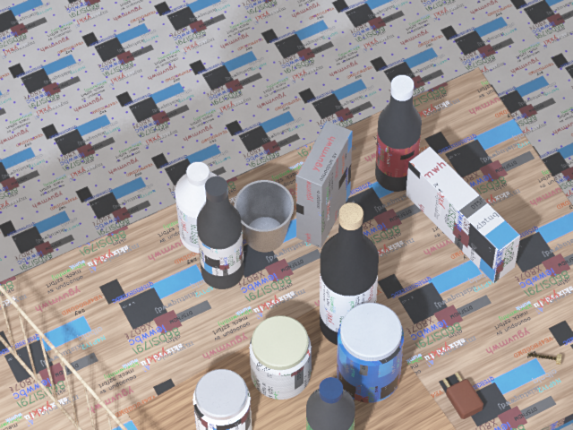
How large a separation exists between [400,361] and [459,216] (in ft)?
0.766

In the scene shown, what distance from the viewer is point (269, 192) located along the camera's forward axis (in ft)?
9.463

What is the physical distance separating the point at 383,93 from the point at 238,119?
11.34 inches

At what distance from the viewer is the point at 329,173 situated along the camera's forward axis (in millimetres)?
2769

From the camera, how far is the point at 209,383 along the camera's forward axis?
8.726ft

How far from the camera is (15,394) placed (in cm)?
280.0

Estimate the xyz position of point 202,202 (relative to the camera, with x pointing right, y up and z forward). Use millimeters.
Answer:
(-113, 17, 2797)

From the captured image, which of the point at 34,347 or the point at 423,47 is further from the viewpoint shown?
the point at 423,47

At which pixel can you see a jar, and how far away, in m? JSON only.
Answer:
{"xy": [280, 357], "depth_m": 2.708}

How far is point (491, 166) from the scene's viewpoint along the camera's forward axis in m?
2.971

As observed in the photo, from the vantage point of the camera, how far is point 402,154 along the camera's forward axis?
2864 mm

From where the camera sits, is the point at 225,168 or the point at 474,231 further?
the point at 225,168

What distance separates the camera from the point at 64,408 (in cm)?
279.0

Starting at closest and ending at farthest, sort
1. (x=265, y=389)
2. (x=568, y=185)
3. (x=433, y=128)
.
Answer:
(x=265, y=389), (x=433, y=128), (x=568, y=185)

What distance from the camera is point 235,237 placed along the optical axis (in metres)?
2.768

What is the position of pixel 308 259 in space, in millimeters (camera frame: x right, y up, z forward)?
(31, -62, 2899)

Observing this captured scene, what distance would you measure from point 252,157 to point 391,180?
107.7 cm

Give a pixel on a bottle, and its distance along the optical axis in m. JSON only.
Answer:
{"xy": [346, 271], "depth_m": 2.657}

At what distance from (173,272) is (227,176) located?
1.082 meters
